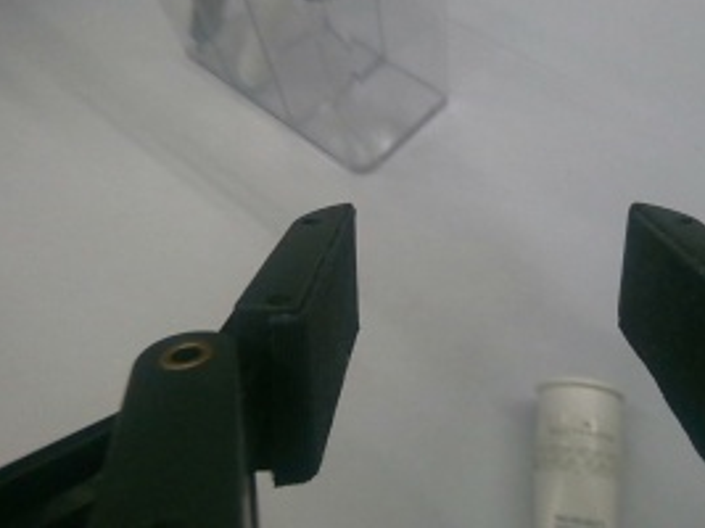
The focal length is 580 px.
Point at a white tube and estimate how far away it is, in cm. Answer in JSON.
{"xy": [576, 471], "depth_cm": 15.3}
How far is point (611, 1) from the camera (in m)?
0.297
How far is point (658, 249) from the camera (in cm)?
8.7
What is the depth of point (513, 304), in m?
0.205
